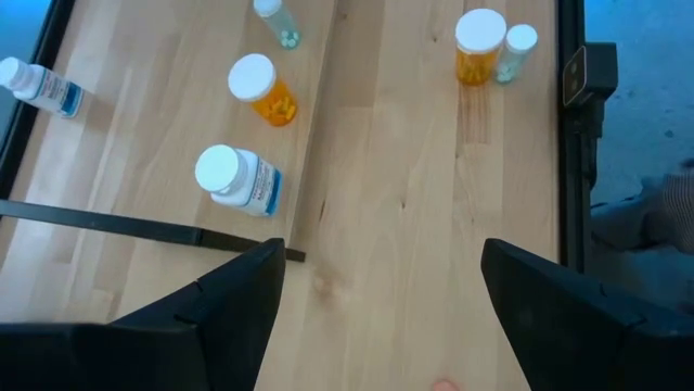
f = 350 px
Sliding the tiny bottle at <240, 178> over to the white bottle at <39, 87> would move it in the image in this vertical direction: up.
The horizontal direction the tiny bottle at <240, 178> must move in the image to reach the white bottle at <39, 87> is left.
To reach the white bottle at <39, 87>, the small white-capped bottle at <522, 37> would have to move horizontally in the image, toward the left.
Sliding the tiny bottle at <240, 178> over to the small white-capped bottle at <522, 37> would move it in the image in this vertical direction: up.
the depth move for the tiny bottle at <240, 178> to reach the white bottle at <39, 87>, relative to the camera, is farther
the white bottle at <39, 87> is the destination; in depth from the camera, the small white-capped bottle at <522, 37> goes farther
